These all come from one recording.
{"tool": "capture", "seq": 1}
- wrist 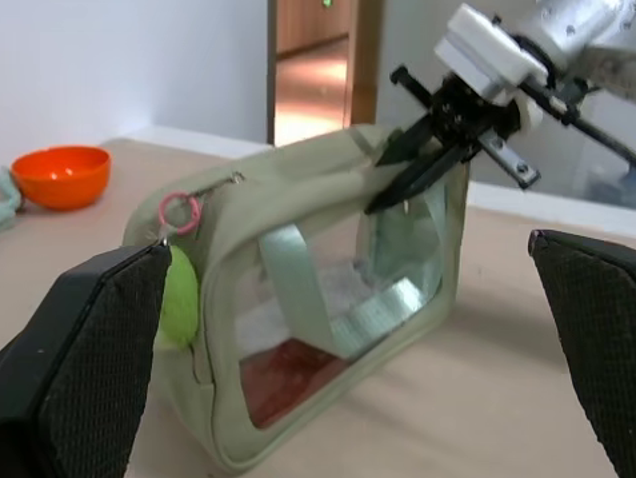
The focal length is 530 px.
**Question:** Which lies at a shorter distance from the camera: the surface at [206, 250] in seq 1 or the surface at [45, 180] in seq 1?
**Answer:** surface at [206, 250] in seq 1

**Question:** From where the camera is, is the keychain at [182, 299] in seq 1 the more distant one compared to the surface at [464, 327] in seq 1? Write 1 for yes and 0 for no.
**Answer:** 0

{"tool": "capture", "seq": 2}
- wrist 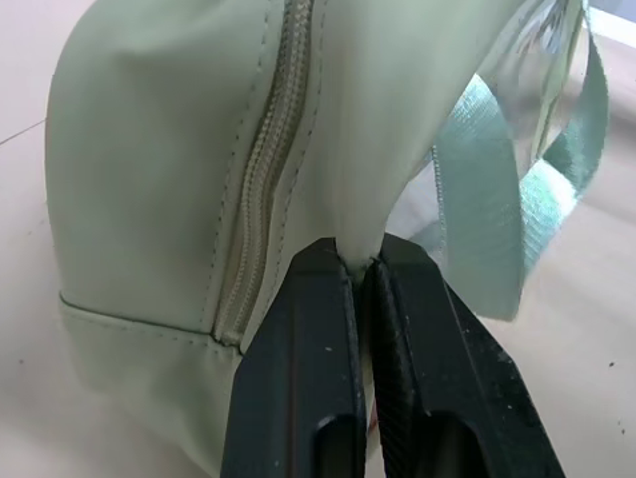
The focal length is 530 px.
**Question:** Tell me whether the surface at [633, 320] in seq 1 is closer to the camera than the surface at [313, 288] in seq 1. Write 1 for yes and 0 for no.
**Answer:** 1

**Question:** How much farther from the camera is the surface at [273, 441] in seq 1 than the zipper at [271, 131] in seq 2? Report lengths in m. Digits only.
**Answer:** 0.215

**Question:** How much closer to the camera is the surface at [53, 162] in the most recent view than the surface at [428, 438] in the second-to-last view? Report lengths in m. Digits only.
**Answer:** 0.225

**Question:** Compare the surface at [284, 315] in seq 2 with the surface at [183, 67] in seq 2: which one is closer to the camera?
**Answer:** surface at [284, 315] in seq 2

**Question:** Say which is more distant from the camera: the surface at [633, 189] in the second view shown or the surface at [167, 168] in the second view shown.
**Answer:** surface at [633, 189] in the second view shown

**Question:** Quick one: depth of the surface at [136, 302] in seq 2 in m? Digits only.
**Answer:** 0.125

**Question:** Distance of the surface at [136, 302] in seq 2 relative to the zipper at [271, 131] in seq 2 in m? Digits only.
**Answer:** 0.055

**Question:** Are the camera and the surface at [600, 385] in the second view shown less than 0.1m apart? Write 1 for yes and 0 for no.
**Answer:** 0

